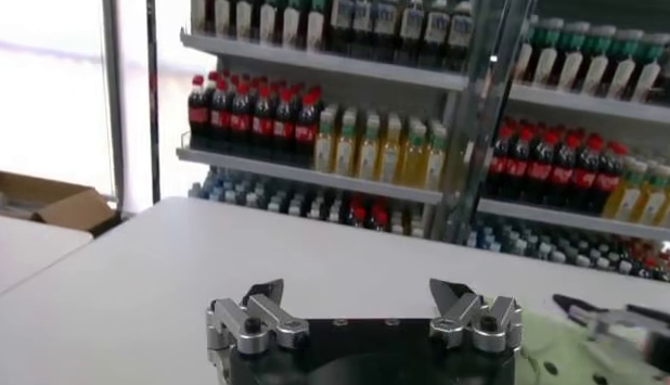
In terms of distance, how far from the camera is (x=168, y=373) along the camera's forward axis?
317mm

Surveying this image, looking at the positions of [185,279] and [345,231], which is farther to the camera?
[345,231]

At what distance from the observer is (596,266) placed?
1.175 m

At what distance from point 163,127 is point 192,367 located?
173.5 cm

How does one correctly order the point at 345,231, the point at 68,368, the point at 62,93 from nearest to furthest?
1. the point at 68,368
2. the point at 345,231
3. the point at 62,93

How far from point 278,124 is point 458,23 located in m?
0.615

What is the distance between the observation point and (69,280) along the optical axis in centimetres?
41.1

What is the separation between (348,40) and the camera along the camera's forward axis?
3.588 ft

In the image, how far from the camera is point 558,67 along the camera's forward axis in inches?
41.80

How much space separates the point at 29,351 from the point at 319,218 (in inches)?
36.46

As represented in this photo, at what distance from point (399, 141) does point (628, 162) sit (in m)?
0.726

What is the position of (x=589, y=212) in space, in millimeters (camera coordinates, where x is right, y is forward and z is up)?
(827, 1147, -63)

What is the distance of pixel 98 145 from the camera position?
1.933 meters

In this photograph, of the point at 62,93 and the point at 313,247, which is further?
the point at 62,93

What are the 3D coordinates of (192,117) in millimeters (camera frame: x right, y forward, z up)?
(-463, 1168, 243)

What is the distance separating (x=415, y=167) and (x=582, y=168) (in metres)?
0.515

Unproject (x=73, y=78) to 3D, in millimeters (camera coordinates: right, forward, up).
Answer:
(-1336, 1829, 580)

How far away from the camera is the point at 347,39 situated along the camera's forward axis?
1.093 meters

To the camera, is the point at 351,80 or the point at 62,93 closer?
the point at 351,80

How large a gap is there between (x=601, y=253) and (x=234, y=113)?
1360mm

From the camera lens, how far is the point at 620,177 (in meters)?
1.112

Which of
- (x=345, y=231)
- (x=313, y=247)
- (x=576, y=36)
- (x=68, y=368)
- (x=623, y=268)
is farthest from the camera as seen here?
(x=623, y=268)

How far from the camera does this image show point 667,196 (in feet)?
3.608
